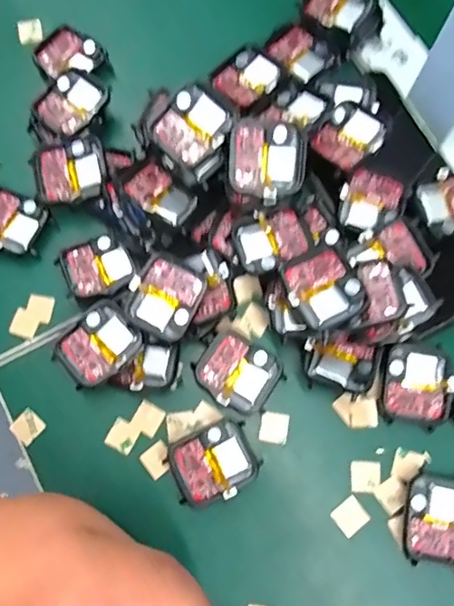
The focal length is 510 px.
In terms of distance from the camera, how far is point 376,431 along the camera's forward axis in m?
0.283

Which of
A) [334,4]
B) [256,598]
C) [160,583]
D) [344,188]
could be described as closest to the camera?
[160,583]

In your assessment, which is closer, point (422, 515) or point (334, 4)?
point (422, 515)

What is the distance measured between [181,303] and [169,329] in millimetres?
16

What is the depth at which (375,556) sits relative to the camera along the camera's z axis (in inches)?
10.43

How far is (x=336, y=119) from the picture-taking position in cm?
30.2

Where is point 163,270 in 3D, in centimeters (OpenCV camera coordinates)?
(-3.5, -1.8, 28.3)

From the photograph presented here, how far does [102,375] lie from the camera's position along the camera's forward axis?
0.903 ft

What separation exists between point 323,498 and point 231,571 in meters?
0.062

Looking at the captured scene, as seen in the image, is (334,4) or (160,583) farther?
(334,4)

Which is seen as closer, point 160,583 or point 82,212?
point 160,583

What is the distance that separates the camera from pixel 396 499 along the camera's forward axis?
0.274 meters

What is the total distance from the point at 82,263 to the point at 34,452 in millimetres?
111

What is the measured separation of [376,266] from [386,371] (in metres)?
0.060

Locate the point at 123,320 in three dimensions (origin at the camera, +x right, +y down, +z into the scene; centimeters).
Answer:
(-5.7, 1.0, 27.8)

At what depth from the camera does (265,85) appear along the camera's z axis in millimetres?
318

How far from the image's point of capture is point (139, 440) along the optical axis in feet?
0.928

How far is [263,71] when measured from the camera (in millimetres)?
319

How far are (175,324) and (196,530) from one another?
11.2 cm

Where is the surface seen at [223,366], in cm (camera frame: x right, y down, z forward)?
(-0.2, 3.6, 28.5)

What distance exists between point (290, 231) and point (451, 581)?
0.203 metres

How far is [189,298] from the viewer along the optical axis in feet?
0.925

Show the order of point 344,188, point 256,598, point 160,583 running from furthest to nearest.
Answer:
point 344,188
point 256,598
point 160,583
